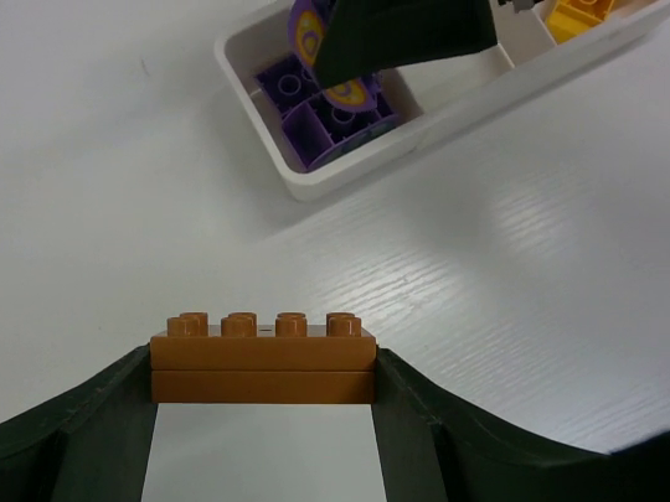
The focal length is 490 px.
Question: I want to know how far the orange-brown lego near (x=173, y=387) is from the camera. Round it. Answer in a sentence.
Answer: The orange-brown lego near (x=173, y=387) has a depth from the camera of 5 inches.

Question: I want to know how far the white tray near (x=439, y=83) is from the camera. Round it. Answer in a sentence.
Answer: The white tray near (x=439, y=83) has a depth from the camera of 12 inches.

Question: How far is the orange-brown lego near (x=173, y=387) away from the white tray near (x=439, y=83)? Round it. Answer in a sentence.
Answer: The white tray near (x=439, y=83) lies at a distance from the orange-brown lego near (x=173, y=387) of about 11 inches.

